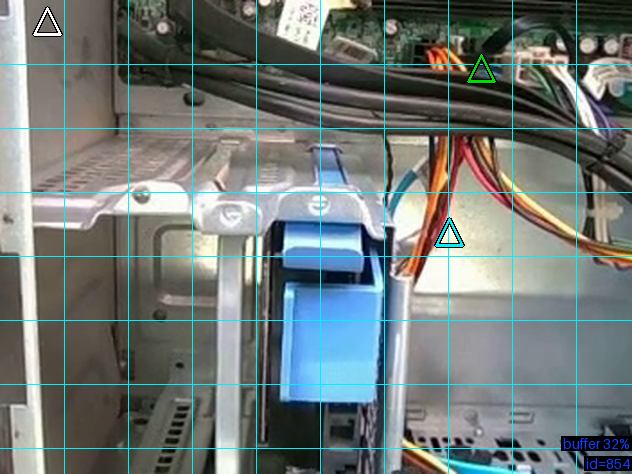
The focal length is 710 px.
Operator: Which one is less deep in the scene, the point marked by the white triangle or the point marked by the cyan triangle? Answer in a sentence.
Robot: In the comparison between the point marked by the white triangle and the point marked by the cyan triangle, the closer to the camera is the point marked by the white triangle.
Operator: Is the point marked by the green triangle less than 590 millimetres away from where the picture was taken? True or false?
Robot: True.
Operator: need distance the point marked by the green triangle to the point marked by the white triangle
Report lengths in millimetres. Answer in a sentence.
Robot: Taking depth into account, the point marked by the green triangle and the point marked by the white triangle are 149 millimetres apart.
